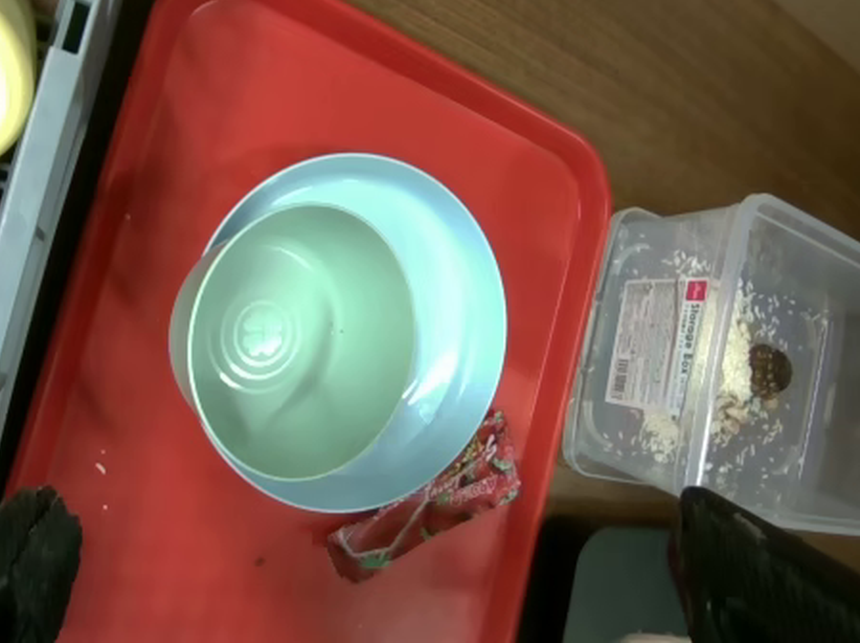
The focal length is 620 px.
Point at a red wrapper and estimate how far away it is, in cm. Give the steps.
Pixel: (477, 483)
Opposite edges: (344, 576), (513, 447)
Size in the image = sqrt((513 - 344)^2 + (576 - 447)^2) = 213 px
True size: about 13.0 cm
Distance = focal length * true size / size in the image = 620 * 13.0 / 213 = 37.8 cm
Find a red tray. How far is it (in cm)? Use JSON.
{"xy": [278, 81], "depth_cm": 31.5}
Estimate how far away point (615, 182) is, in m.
0.431
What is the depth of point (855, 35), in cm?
52.2
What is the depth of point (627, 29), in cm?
43.2
